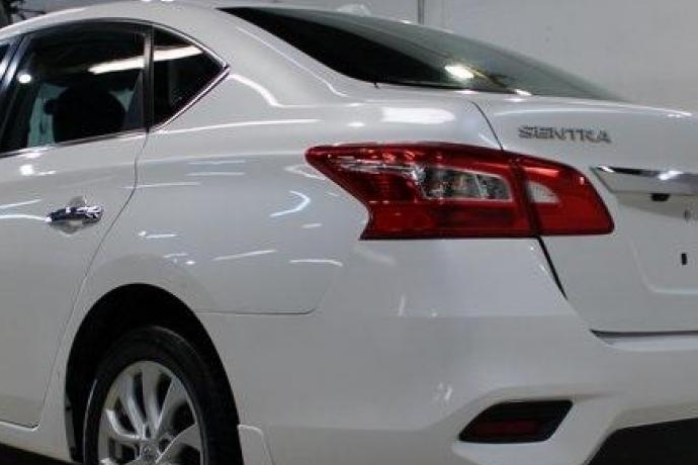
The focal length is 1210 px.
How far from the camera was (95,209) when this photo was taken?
2879 mm

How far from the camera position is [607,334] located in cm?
229

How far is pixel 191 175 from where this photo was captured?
2661 millimetres

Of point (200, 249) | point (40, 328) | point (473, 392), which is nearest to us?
point (473, 392)

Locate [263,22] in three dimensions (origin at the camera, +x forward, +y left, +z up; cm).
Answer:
(294, 21, 50)

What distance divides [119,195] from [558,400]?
1.18m

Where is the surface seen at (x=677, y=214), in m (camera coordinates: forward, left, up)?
(2.47, -0.67, 0.04)

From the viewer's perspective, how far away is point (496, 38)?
7.58m

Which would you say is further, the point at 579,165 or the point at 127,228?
the point at 127,228

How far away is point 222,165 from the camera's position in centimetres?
260

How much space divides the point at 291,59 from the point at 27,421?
1.18 metres

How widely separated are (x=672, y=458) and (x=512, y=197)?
1.99 ft

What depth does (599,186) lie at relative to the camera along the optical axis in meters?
2.34

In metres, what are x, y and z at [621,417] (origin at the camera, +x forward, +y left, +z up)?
(2.25, -0.51, -0.35)

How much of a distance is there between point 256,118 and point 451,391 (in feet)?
2.59

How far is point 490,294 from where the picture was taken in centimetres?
219

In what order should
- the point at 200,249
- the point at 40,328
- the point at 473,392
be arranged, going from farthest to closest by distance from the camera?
1. the point at 40,328
2. the point at 200,249
3. the point at 473,392

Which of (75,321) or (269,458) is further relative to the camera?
(75,321)

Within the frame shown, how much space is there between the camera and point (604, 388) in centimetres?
223

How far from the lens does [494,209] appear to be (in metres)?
2.24

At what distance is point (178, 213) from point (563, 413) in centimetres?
96

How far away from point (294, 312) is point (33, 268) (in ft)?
3.19

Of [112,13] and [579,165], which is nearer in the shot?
[579,165]
